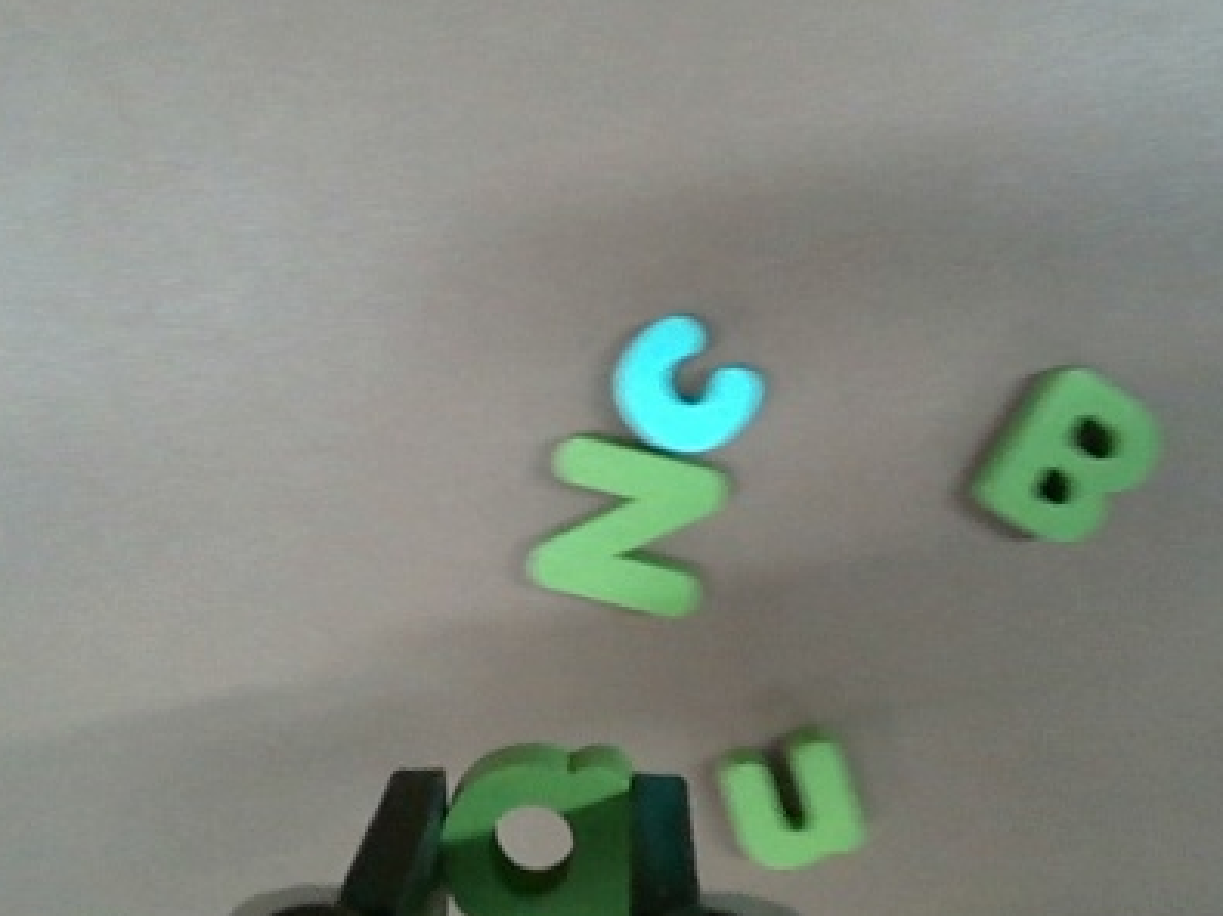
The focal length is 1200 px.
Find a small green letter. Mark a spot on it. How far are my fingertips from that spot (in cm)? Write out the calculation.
Where the fingertips would meet: at (535, 878), depth ≈ 16.4 cm
Small green letter: at (1079, 444), depth ≈ 23.4 cm
Forward = object depth − fingertip depth = 23.4 − 16.4 = 7.0 cm
Right of the fingertips ≈ 10.2 cm
Down from the fingertips ≈ -5.9 cm
Straight-line distance = √(forward² + right² + down²) = √(7.0² + 10.2² + (-5.9)²) = 13.7 cm
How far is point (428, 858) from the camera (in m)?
0.144
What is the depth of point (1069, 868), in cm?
24.8
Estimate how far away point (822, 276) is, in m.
0.228
